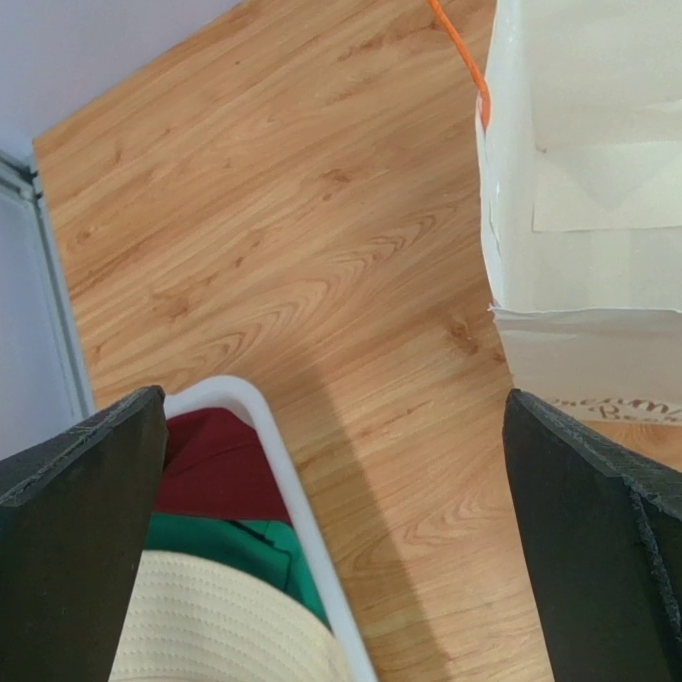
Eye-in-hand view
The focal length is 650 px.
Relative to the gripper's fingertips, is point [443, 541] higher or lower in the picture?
Lower.

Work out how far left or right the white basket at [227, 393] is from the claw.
72 millimetres to the left.

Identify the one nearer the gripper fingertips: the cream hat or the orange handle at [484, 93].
The orange handle.

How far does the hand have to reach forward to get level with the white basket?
157 millimetres.

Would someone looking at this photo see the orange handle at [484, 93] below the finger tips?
No.

